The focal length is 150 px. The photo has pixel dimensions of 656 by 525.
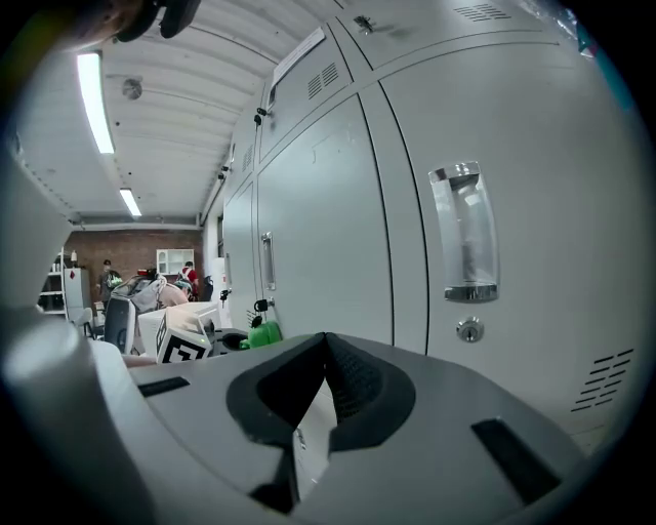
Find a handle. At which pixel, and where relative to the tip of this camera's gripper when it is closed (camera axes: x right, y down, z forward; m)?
(466, 235), offset (0.113, -0.072, -0.012)

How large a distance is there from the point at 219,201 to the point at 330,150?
3.422 meters

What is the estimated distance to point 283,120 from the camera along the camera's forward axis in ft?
0.825

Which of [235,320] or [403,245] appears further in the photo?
[235,320]

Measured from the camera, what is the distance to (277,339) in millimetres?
264

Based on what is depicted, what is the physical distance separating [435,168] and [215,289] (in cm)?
199.9

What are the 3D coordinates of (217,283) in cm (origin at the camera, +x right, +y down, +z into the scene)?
(-122.8, 25.7, 150.5)

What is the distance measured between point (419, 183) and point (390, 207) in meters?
0.034

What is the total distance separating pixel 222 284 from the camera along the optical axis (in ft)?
4.959

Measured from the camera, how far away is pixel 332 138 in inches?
6.81

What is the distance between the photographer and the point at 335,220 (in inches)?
6.97

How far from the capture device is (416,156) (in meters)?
0.113

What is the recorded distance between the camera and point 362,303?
0.159 meters

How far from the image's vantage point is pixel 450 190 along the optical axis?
0.099 meters

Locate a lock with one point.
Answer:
[468, 329]

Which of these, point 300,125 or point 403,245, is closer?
point 403,245

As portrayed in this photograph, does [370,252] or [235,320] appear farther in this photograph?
[235,320]

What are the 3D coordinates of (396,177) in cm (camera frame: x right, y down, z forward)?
(6.3, -7.7, 12.8)

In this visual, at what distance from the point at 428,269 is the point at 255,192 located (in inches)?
14.26
